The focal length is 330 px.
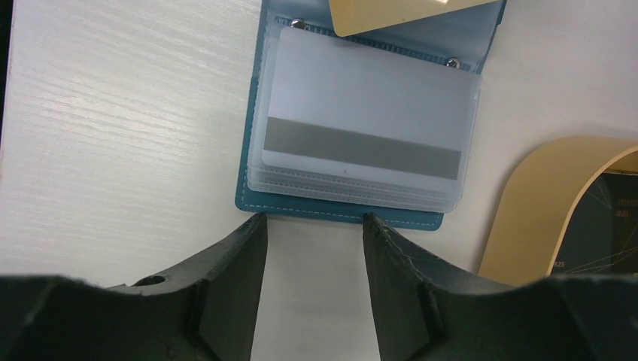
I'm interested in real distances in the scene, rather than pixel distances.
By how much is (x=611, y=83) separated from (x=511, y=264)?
111mm

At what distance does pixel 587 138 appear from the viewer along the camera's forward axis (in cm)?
15.3

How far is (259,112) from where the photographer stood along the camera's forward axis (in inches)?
4.82

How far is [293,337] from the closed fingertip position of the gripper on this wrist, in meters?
0.071

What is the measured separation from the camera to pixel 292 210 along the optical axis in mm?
144

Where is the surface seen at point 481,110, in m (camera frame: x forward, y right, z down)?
(0.159, 0.081, -0.035)

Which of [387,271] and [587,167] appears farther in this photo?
[587,167]

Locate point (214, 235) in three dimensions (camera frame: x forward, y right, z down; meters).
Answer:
(0.150, -0.048, 0.025)

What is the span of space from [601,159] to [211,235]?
6.65 inches

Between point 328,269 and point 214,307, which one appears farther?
point 328,269

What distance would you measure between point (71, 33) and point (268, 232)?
11.1cm

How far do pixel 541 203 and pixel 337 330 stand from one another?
4.67 inches

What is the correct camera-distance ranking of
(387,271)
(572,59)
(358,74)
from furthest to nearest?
(572,59) > (358,74) > (387,271)

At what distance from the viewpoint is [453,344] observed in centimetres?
5.7

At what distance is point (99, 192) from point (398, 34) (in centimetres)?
14.1

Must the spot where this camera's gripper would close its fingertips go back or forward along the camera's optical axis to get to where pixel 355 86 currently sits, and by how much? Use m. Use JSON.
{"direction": "back", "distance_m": 0.021}

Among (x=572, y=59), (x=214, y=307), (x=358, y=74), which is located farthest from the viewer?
(x=572, y=59)

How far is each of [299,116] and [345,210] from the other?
0.048 metres

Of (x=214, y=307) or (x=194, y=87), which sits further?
(x=194, y=87)

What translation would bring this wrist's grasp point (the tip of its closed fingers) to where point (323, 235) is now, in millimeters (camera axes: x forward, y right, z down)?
(11, 4, 10)

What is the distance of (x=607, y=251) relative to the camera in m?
0.174

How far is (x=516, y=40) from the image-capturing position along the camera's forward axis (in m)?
0.153

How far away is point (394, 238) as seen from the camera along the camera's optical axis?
0.109 metres

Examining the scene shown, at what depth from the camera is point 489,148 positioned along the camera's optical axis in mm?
165

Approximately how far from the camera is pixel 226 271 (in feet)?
0.274

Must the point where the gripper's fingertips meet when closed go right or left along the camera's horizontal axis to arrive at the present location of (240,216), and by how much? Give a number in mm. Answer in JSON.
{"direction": "left", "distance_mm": 34}

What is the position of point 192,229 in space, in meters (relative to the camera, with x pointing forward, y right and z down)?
(0.148, -0.057, 0.022)
